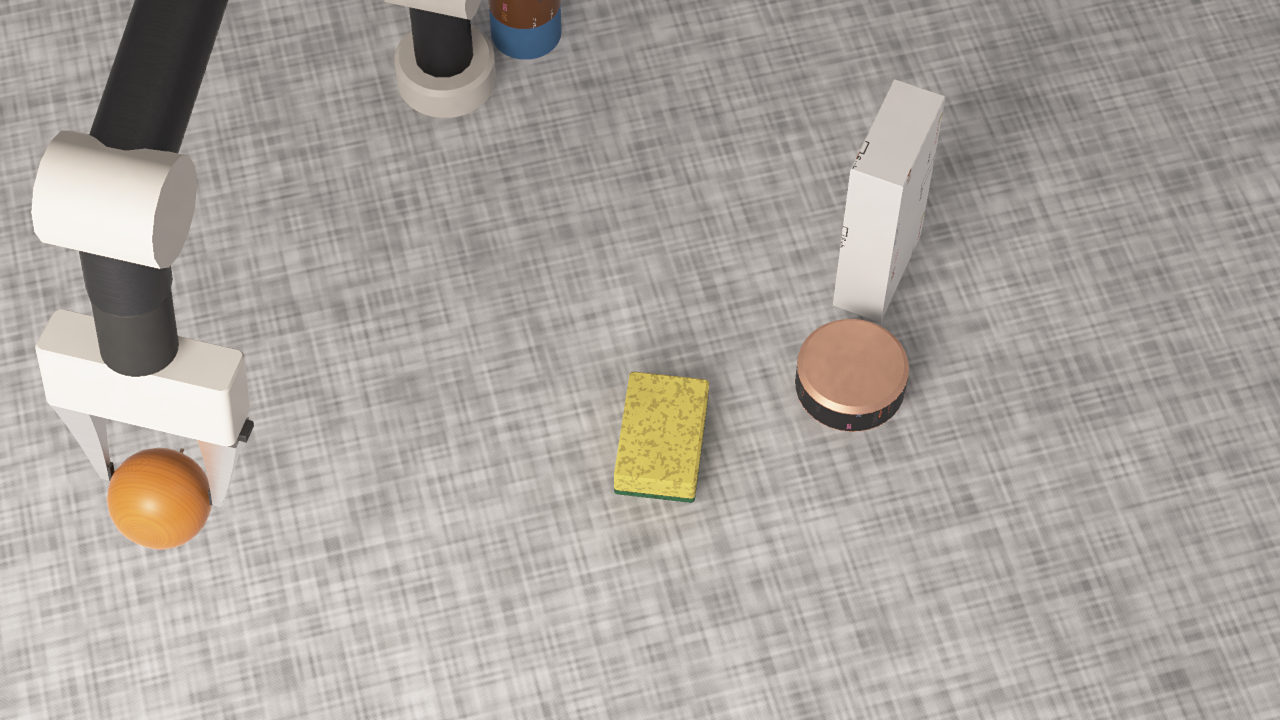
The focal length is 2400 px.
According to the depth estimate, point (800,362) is 1.83 m from the camera.
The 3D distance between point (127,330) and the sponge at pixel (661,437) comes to 0.55 m.
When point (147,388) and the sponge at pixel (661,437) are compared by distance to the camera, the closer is point (147,388).
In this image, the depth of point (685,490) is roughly 1.78 m.
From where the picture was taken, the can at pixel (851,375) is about 1.82 m away.
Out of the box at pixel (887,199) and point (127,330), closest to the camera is point (127,330).
